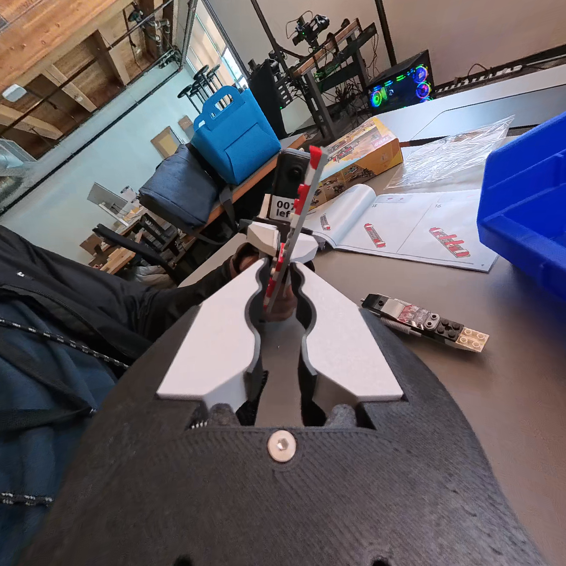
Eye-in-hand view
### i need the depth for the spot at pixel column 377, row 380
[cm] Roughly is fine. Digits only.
7

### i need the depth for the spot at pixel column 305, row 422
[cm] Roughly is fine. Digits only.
22

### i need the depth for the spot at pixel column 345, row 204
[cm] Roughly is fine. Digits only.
40

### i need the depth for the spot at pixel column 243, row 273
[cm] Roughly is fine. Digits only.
12

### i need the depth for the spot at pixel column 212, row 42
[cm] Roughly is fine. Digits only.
468

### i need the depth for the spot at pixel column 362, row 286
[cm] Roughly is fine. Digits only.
30

